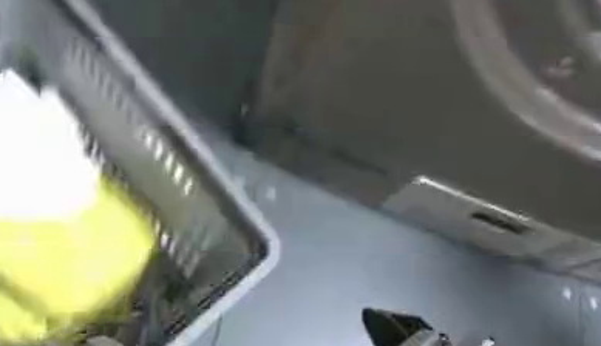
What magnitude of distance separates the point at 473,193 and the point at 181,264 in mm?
357

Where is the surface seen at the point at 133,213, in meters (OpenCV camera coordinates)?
(-0.191, 0.047, 0.564)

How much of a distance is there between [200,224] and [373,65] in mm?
229

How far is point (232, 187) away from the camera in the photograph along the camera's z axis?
0.433 meters

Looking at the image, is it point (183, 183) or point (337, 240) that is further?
point (337, 240)

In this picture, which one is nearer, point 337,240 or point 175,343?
point 175,343

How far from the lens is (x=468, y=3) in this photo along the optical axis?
0.437m

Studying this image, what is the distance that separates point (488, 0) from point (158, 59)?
46.5 centimetres

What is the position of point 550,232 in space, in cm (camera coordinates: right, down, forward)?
(30.7, 7.5, 67.0)

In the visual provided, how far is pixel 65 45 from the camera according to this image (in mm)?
524

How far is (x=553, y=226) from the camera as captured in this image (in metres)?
0.660

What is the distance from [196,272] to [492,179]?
0.349 meters

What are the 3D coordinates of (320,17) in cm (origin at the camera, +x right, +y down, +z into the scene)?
(1.7, -14.7, 50.0)

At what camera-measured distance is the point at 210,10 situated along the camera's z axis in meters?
0.799

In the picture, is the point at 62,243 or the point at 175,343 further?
the point at 62,243

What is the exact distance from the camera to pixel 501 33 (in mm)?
452

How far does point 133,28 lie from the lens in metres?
0.743

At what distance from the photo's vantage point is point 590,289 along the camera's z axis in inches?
30.71

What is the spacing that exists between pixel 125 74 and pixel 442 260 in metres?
0.490

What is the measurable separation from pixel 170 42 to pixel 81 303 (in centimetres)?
41.5

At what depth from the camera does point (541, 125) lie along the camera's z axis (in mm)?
524
